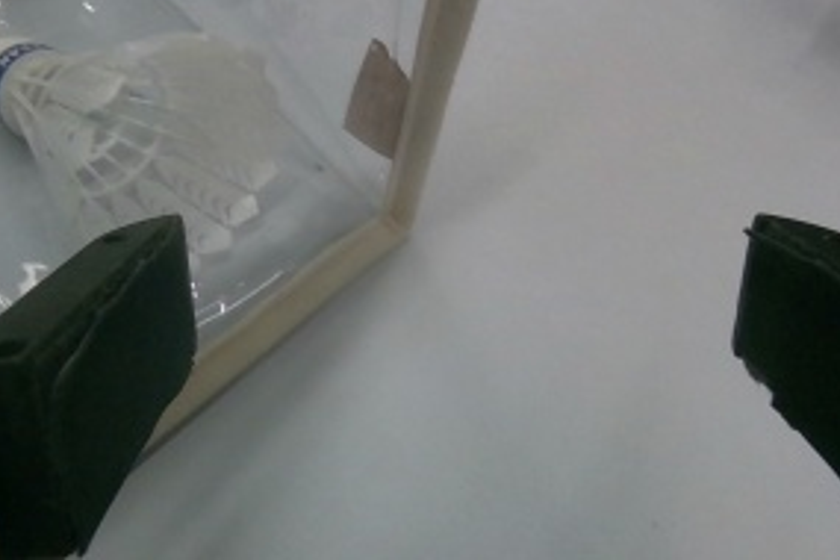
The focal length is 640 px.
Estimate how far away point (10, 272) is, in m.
0.154
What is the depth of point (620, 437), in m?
0.179
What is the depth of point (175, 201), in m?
0.170
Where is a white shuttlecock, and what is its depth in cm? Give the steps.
Pixel: (145, 119)
Edges: (28, 144), (272, 144)
Apparent span = 272 - 28 = 244 px
Real span ≈ 6.4 cm
Distance = focal length × real span / apparent span = 640 × 6.4 / 244 = 16.8 cm
